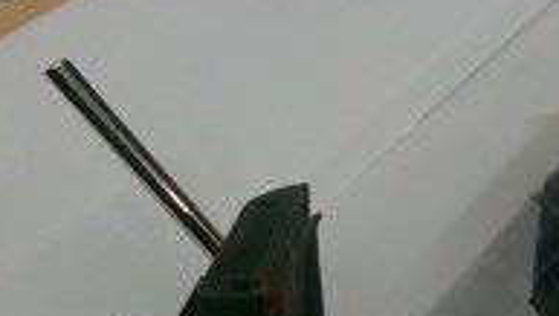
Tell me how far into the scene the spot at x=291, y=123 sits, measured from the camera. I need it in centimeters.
Estimated at 21.3 cm.
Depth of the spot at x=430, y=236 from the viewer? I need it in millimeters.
Estimated at 169 mm.
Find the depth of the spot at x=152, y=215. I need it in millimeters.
197 mm from the camera.
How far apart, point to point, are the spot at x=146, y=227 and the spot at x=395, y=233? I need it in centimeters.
About 7.5 cm apart.
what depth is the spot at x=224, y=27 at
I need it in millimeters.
Looks like 262 mm.
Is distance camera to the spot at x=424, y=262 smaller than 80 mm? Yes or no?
no
